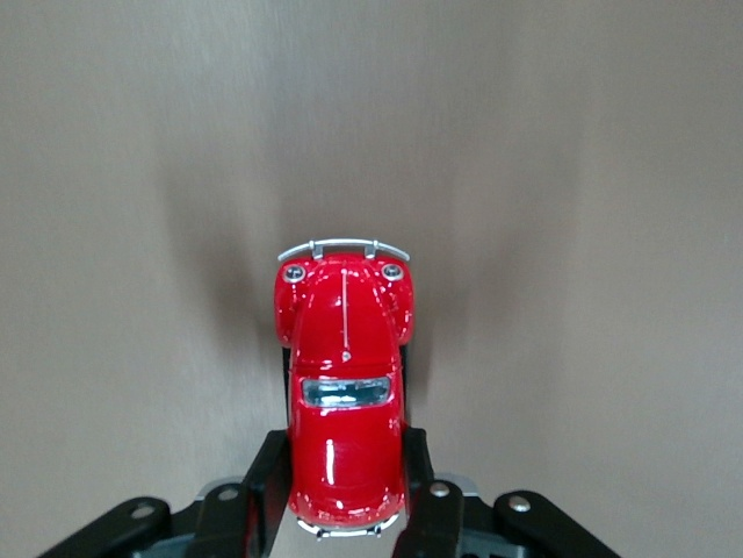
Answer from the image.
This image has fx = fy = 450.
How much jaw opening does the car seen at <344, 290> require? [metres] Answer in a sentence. From the image, the width of the car seen at <344, 290> is estimated at 0.037 metres.
